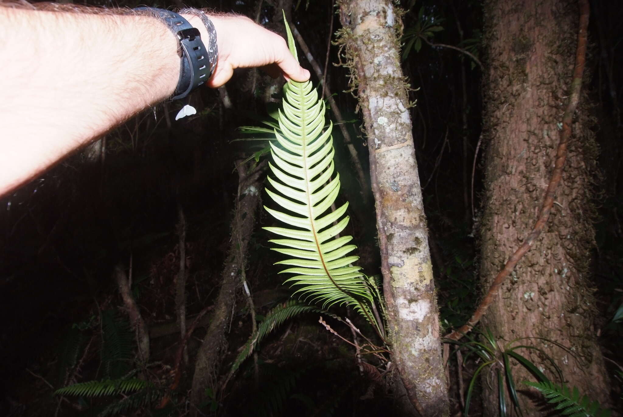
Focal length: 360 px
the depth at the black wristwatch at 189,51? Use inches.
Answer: 11.2
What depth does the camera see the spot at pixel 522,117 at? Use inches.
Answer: 16.6
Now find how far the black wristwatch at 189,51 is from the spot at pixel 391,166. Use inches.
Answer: 7.3
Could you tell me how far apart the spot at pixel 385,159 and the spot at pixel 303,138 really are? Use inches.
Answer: 3.0
